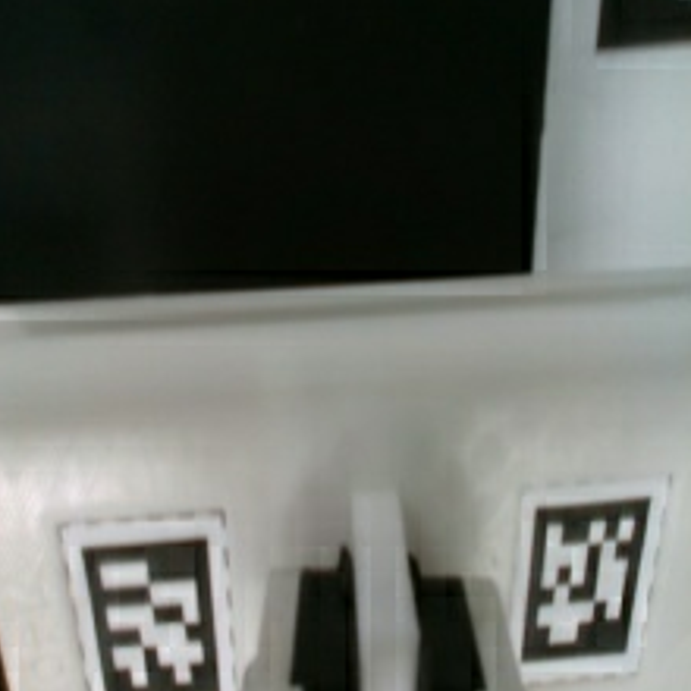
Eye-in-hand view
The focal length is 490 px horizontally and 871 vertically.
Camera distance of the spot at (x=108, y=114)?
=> 104 mm.
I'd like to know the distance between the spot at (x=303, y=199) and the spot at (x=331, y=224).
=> 7 mm.
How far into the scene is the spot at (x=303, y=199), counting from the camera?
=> 111 mm.
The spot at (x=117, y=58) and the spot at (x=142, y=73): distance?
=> 5 mm.
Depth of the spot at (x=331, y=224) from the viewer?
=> 113 mm.
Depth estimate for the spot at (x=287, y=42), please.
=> 103 mm.
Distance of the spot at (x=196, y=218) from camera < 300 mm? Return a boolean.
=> True
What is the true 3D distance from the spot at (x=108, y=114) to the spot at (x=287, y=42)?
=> 38 mm.
